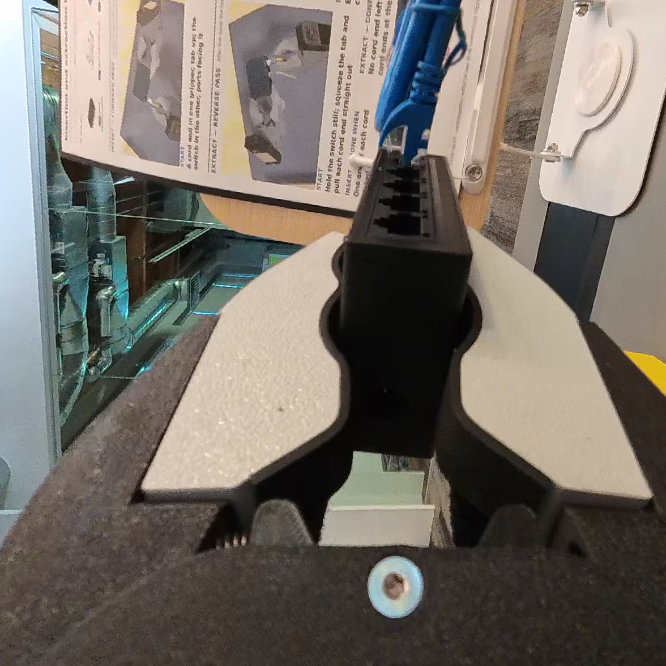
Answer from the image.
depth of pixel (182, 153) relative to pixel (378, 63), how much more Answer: 8.0 cm
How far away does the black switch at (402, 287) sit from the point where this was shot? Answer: 8.6 cm
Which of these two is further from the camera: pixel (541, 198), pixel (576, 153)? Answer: Pixel (541, 198)
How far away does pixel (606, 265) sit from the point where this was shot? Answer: 34.7 cm
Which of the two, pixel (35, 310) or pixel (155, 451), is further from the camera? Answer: Pixel (35, 310)
